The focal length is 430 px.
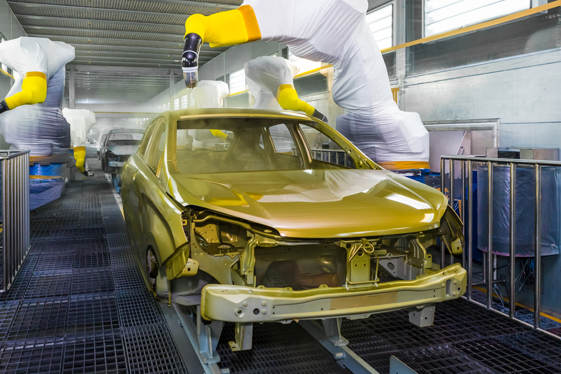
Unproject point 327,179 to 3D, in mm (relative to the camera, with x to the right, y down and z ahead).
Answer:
(304, -50, 2746)

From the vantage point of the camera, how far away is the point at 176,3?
9719mm

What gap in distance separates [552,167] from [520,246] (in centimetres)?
73

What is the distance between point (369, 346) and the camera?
274cm

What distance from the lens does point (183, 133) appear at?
4262 millimetres

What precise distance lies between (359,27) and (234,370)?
11.2ft

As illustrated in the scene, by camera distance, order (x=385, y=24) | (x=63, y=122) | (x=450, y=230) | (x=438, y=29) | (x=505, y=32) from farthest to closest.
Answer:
(x=63, y=122) > (x=385, y=24) > (x=438, y=29) > (x=505, y=32) > (x=450, y=230)

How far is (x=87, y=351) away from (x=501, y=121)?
4.40 m

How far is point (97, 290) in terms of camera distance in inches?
143

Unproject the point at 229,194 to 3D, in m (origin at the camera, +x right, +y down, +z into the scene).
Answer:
(-0.26, 0.04, 2.20)

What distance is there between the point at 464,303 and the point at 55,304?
127 inches

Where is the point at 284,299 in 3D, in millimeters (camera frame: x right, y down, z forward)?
(17, 521, 1976)

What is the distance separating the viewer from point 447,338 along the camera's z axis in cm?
281

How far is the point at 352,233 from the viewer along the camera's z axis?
80.4 inches

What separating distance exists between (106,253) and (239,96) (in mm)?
8610

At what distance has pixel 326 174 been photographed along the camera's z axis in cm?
291

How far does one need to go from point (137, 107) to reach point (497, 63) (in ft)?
56.6

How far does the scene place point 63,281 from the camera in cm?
380

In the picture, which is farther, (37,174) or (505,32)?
(37,174)

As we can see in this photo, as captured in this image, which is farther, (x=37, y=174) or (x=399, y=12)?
(x=37, y=174)

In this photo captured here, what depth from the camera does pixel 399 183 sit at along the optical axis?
265cm

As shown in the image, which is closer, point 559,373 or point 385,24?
point 559,373

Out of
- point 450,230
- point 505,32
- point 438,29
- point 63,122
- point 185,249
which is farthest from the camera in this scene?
point 63,122
